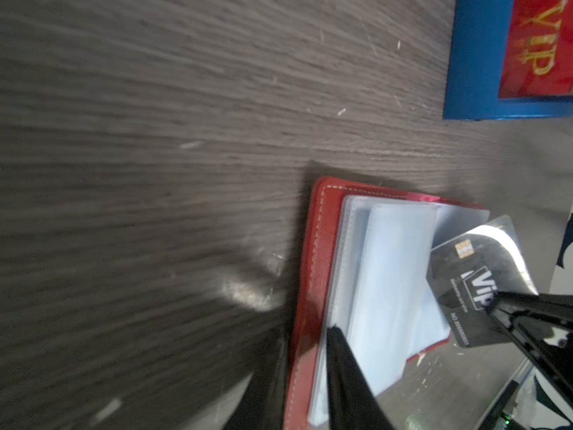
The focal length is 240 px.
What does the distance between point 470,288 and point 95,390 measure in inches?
7.01

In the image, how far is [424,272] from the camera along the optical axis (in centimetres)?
11.9

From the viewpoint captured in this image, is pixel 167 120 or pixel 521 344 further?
pixel 521 344

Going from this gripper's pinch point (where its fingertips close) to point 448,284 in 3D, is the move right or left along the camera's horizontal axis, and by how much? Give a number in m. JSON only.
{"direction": "right", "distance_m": 0.094}

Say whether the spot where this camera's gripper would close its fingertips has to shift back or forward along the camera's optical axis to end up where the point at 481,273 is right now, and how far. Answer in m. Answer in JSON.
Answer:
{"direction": "forward", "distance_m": 0.041}

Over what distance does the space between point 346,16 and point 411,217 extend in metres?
0.078

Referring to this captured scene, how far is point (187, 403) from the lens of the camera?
0.273 ft

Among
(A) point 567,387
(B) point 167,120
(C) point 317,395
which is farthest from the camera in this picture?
(A) point 567,387

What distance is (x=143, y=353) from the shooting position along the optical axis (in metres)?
0.072

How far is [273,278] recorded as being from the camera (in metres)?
0.091

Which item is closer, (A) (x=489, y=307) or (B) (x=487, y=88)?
(B) (x=487, y=88)

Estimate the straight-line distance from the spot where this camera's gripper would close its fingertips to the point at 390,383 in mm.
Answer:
64

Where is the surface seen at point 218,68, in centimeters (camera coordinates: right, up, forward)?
(-1.8, 3.7, 6.5)

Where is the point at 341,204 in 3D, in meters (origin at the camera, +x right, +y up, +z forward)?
(0.021, 0.004, 0.088)

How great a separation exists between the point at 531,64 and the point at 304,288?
0.478ft

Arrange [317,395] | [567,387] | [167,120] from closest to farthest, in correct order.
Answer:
[167,120] → [317,395] → [567,387]

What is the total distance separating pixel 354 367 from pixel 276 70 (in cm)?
8.7

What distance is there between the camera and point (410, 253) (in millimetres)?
109

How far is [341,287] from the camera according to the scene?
0.304 feet

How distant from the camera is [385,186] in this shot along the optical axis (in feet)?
0.368

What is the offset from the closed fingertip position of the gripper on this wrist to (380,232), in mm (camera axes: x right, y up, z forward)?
(33, 42, 1)

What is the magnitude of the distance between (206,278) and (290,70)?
0.066 m

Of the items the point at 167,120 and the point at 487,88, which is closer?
the point at 167,120

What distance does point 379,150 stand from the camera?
10.5 centimetres

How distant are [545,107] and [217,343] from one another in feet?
0.577

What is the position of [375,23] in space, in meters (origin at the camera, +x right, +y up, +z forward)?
(0.035, 0.069, 0.088)

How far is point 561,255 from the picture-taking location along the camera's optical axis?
0.495 meters
